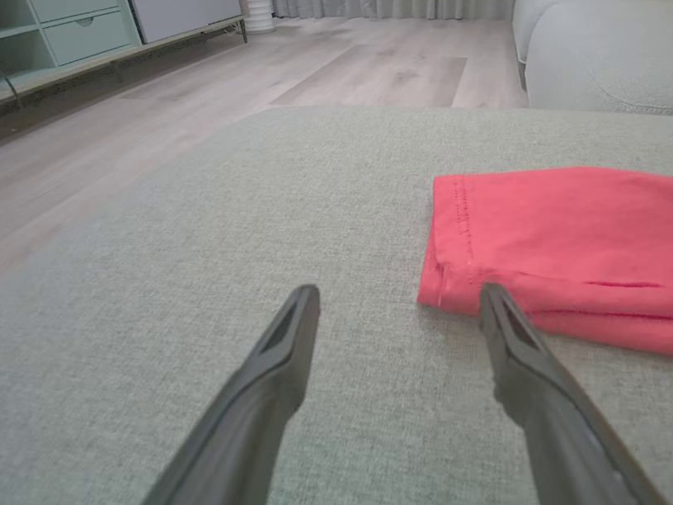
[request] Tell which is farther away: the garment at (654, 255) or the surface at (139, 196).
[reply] The more distant is the surface at (139, 196).
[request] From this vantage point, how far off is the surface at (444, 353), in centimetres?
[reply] It's about 15.9 cm away.
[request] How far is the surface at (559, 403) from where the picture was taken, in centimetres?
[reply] I'd estimate 6.5 cm.
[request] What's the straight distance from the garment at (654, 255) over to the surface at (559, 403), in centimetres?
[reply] My estimate is 14.2 cm.
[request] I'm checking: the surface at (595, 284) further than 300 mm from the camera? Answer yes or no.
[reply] no
